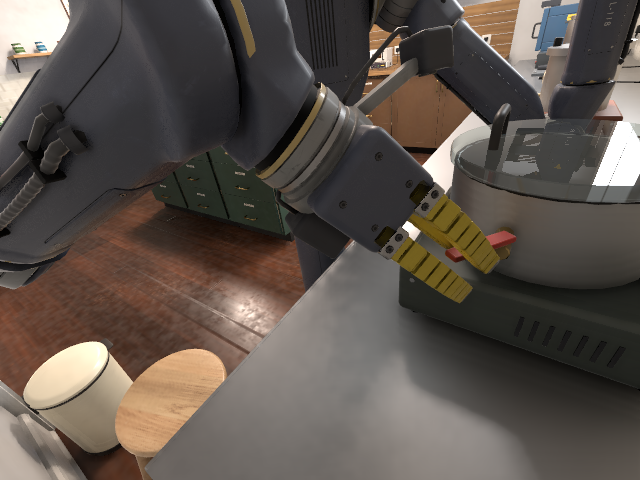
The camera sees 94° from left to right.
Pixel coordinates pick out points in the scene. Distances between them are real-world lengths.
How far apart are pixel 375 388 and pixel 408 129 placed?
3522mm

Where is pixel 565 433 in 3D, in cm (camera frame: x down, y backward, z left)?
(16.4, -25.2, -20.9)

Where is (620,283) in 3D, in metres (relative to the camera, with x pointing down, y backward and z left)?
(0.040, -0.274, -0.278)

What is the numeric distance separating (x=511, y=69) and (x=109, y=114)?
0.71 metres

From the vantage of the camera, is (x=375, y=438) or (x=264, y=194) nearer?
(x=375, y=438)

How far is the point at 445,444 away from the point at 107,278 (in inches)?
97.65

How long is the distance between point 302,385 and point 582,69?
0.71 m

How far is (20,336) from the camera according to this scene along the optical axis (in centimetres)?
173.3

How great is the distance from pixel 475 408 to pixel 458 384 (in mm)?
25

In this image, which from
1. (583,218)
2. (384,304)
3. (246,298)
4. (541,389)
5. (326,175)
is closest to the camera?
(326,175)

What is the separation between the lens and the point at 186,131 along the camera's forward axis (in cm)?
12.2

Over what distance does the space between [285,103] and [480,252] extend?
154 millimetres

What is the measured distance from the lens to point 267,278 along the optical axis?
1905 mm

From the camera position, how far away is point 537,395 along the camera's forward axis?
0.28 m

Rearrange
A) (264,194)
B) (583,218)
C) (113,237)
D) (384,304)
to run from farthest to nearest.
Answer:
(113,237), (264,194), (384,304), (583,218)

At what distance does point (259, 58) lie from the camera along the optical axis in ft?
0.41

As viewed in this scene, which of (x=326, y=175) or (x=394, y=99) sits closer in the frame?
(x=326, y=175)

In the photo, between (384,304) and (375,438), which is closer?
(375,438)

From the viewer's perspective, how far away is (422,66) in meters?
0.18

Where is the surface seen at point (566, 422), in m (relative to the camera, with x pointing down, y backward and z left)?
(0.159, -0.259, -0.215)

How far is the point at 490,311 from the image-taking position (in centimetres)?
30.6

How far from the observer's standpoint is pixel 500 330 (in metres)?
0.31

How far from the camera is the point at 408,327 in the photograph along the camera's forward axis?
14.28 inches
